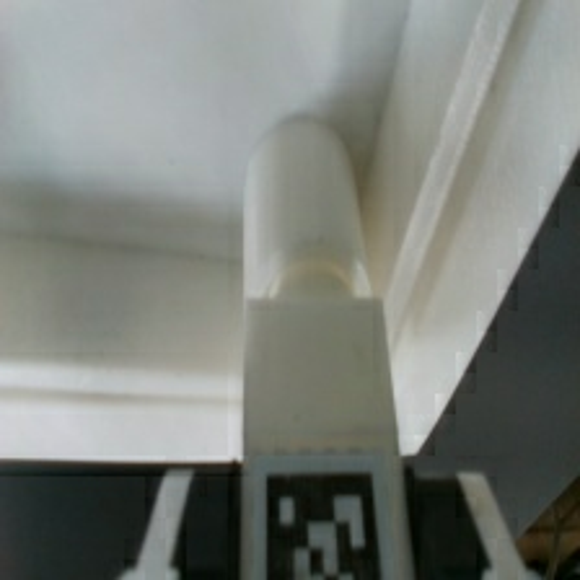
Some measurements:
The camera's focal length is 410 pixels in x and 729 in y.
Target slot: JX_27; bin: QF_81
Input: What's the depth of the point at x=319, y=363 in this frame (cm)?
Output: 7.4 cm.
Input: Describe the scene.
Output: A close, slightly blurry view shows a white cylindrical post in the corner of a white surface with raised edges. A pale block and a black-and-white square marker are in front of it, with gripper parts at the bottom. The background beyond the white edges is dark.
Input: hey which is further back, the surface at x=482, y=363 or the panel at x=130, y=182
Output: The surface at x=482, y=363.
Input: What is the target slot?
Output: JX_27
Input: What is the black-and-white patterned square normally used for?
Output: Visual tracking or identification by a camera
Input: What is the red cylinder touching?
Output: The cylinder is white, not red, and it seems to stand in the corner of a white panel with raised edges.
